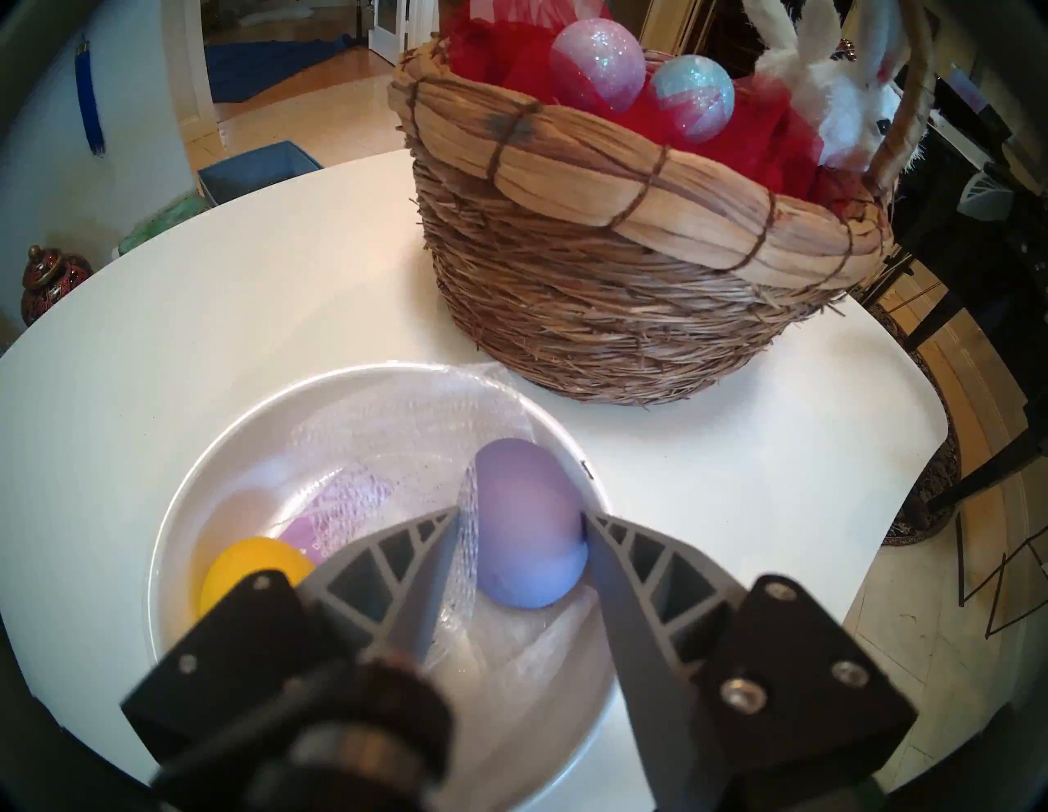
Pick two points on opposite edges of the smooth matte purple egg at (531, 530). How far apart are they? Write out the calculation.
Real size ≈ 5.5 cm
Endpoints: (529, 441), (534, 609)
Size in pixels = √((534 - 529)² + (609 - 441)²) = 168 px
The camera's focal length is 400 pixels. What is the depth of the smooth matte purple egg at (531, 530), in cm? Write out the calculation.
Depth = focal length · real size / size in pixels = 400 · 5.5 / 168 = 13.1 cm
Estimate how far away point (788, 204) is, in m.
0.107
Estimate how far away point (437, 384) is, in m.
0.141
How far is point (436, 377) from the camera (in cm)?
13.9
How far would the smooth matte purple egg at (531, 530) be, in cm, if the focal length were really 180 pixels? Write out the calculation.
Depth = focal length · real size / size in pixels = 180 · 5.5 / 168 = 5.9 cm
